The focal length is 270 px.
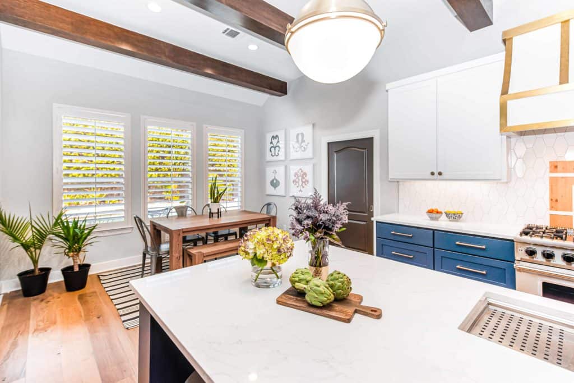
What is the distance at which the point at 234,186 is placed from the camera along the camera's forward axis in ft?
17.8

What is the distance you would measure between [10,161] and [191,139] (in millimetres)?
2306

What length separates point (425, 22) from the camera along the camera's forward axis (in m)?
3.21

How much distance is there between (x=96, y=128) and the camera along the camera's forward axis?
3867mm

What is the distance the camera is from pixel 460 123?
268cm

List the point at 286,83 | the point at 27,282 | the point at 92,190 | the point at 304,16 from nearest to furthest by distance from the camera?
the point at 304,16
the point at 27,282
the point at 92,190
the point at 286,83

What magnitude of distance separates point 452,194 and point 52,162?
4988mm

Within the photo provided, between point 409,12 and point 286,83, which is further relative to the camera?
point 286,83

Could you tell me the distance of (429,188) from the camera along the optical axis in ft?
10.6

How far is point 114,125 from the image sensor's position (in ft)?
13.2

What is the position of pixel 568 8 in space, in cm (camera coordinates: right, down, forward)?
(249, -162, 241)

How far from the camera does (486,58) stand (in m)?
2.52

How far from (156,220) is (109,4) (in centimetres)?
262

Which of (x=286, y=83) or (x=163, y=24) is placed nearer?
(x=163, y=24)

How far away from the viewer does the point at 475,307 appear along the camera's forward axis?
3.44 ft

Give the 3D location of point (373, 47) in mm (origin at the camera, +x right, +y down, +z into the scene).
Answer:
(389, -647, 1225)

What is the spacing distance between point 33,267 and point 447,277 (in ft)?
15.2

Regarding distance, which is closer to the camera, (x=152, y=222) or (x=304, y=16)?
(x=304, y=16)

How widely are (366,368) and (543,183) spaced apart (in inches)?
112

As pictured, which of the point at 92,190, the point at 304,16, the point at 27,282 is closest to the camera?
the point at 304,16

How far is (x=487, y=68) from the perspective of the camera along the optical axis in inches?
99.1

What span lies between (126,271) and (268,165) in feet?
10.0

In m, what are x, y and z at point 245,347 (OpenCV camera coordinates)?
(-0.12, 0.46, 0.81)
